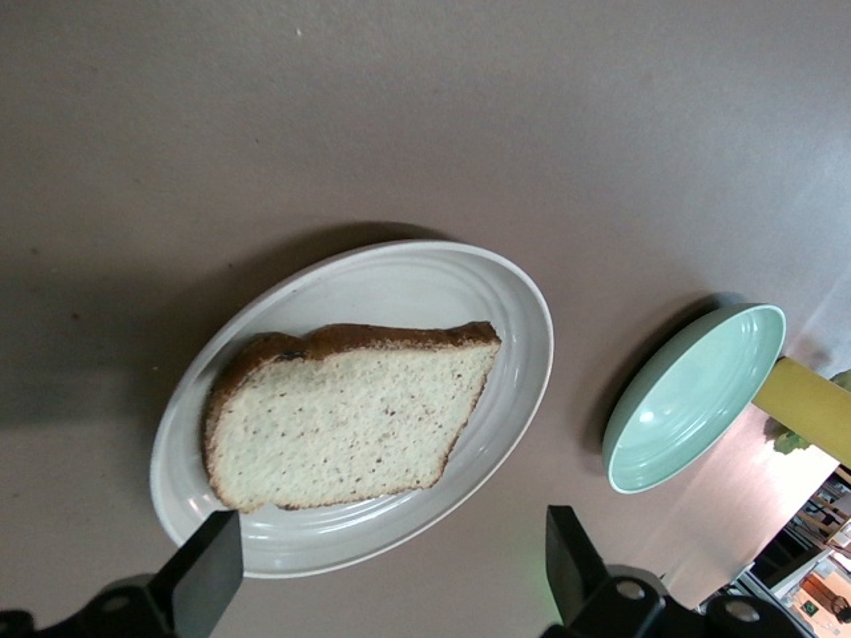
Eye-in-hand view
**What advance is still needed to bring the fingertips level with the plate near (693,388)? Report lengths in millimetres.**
Around 300 mm

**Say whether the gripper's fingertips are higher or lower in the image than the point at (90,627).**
Higher

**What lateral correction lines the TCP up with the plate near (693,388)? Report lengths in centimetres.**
Right: 24.9 cm

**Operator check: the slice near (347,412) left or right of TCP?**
Left

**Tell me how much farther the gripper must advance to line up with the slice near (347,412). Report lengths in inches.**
Around 3.0 in

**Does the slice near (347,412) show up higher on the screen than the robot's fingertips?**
Yes

